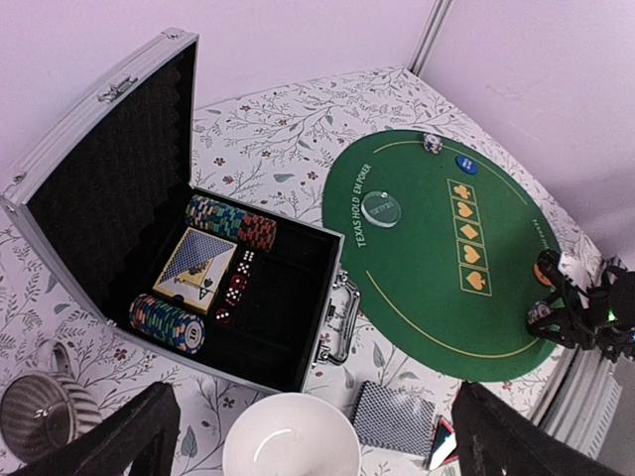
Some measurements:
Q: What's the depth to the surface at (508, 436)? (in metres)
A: 0.061 metres
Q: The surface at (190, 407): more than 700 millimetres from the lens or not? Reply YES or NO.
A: NO
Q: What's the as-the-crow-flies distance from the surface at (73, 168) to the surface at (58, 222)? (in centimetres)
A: 3.8 centimetres
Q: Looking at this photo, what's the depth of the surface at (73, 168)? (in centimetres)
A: 17.7 centimetres
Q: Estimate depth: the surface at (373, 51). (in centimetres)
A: 70.7 centimetres
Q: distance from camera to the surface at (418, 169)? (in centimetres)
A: 56.7 centimetres
